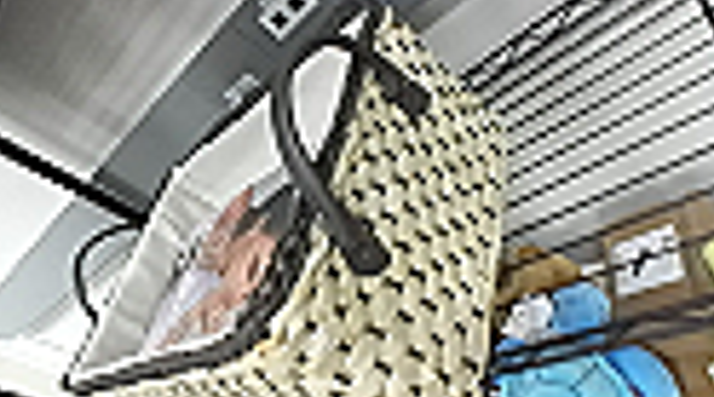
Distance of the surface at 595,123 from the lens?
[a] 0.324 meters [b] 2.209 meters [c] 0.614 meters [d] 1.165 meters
[c] 0.614 meters
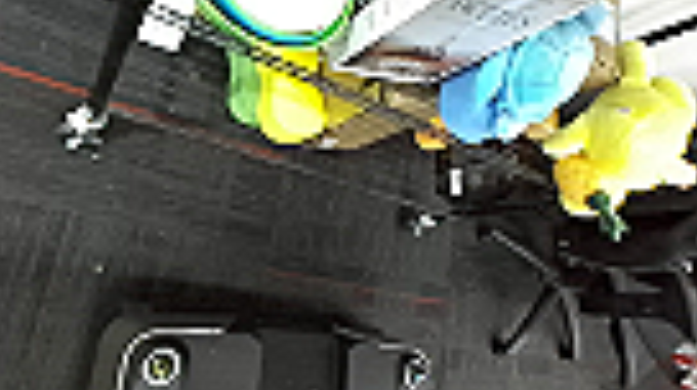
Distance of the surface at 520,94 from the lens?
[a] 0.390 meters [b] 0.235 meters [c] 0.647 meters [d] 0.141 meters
[c] 0.647 meters
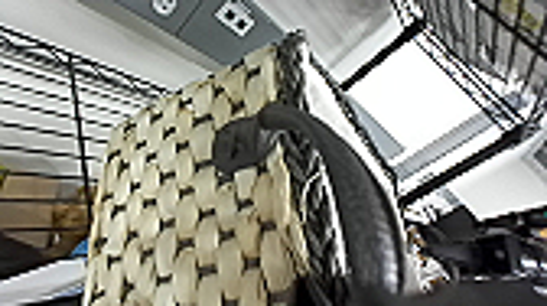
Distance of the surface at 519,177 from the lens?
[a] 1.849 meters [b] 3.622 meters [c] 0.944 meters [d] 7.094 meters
[b] 3.622 meters
